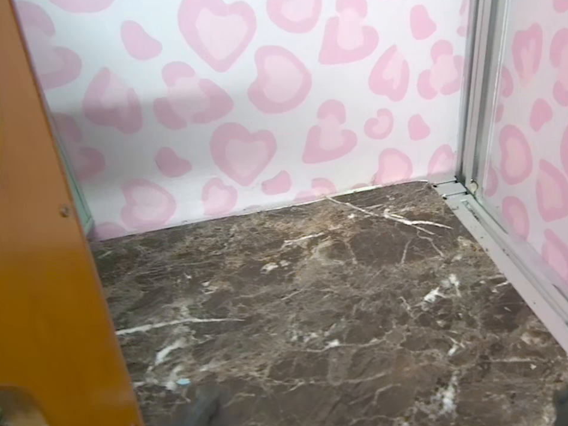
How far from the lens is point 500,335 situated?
30.2 cm

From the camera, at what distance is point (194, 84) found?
46.4cm

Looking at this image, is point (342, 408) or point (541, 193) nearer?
point (342, 408)

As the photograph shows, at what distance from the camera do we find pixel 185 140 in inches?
19.36

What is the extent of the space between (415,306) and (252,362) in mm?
139

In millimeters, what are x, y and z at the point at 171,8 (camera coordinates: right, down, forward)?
(-106, -191, 428)

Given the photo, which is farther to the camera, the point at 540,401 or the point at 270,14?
the point at 270,14

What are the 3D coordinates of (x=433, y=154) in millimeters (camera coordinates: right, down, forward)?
(206, -75, 523)

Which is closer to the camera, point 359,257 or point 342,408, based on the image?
point 342,408

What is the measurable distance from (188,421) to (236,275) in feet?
1.060

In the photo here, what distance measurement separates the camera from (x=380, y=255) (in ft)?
1.319

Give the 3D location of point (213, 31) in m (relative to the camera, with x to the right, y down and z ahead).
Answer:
(-0.068, -0.177, 0.438)

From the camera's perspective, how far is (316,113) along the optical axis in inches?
19.14

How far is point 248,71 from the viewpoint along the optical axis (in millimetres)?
459

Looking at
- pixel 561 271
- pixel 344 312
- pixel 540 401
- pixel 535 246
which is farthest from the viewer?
pixel 535 246

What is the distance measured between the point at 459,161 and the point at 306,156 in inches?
8.53

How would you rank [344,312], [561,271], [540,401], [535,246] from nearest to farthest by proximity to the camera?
[540,401] → [344,312] → [561,271] → [535,246]

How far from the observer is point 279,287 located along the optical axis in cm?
38.9

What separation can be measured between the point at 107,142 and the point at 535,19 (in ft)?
1.562

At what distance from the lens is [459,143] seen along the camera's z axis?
20.32 inches

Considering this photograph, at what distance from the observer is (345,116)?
0.489 m

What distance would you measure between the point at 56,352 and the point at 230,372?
149mm

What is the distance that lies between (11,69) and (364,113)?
0.371 metres
